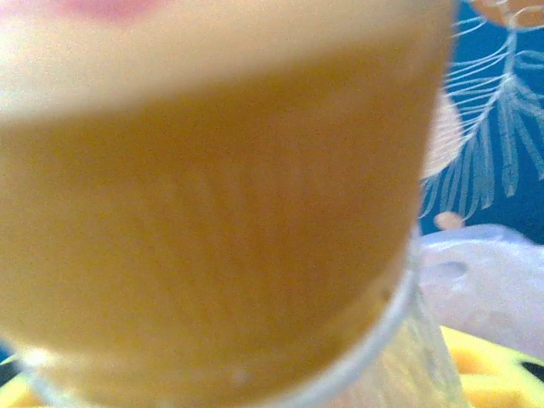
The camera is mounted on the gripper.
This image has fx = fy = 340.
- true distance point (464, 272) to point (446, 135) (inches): 6
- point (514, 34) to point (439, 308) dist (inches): 11
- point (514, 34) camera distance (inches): 12
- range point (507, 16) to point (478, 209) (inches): 9
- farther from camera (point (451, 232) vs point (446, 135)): point (446, 135)
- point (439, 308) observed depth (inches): 15
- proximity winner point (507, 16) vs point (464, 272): point (507, 16)
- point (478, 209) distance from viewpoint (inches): 17
